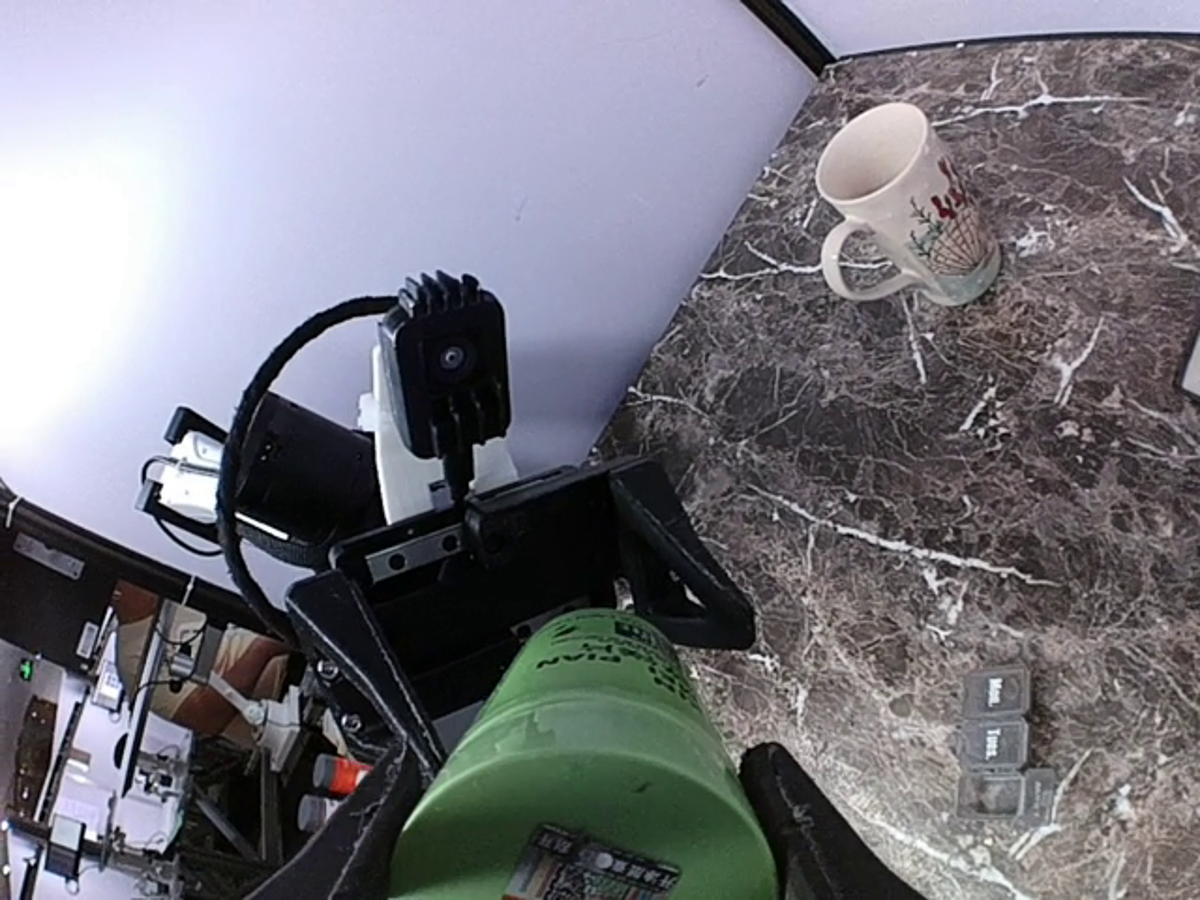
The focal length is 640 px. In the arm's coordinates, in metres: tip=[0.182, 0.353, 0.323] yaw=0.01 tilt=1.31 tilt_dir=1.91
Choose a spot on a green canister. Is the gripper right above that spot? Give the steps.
Green canister: at (589, 786)
Going straight down, the gripper lands at: (1037, 796)
Gap right in the picture ≈ 0.023 m, after correcting for the viewing angle (in raw pixels, the point is left of the landing spot)
Gap up in the picture ≈ -0.007 m
Picture right, in the arm's axes = (cos(yaw), sin(yaw)) = (cos(0.01), sin(0.01)) = (1.000, 0.010)
Picture up, in the arm's axes = (-sin(yaw), cos(yaw)) = (-0.010, 1.000)
Move = gap right * picture right + gap up * picture up = 0.023 * (1.000, 0.010) + (-0.007) * (-0.010, 1.000) = (0.023, -0.007) m
Goal = tip + move = (0.182, 0.353) + (0.023, -0.007) = (0.205, 0.346) m
Distance to move = sqrt(0.023^2 + (-0.007)^2) = 0.024 m
Lined up (within 0.02 m)? 0.024 >= 0.02, so no
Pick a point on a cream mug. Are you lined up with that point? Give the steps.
Cream mug: at (897, 197)
Going straight down, the gripper lands at: (1037, 796)
Gap right in the picture ≈ 0.081 m, after correcting for the viewing angle (in raw pixels, the point is left of the landing spot)
Gap up in the picture ≈ 0.323 m
Picture right, in the arm's axes = (cos(yaw), sin(yaw)) = (cos(0.01), sin(0.01)) = (1.000, 0.010)
Picture up, in the arm's axes = (-sin(yaw), cos(yaw)) = (-0.010, 1.000)
Move = gap right * picture right + gap up * picture up = 0.081 * (1.000, 0.010) + 0.323 * (-0.010, 1.000) = (0.078, 0.324) m
Goal = tip + move = (0.182, 0.353) + (0.078, 0.324) = (0.260, 0.677) m
Distance to move = sqrt(0.078^2 + 0.324^2) = 0.333 m
Lined up (within 0.02 m)? 0.333 >= 0.02, so no
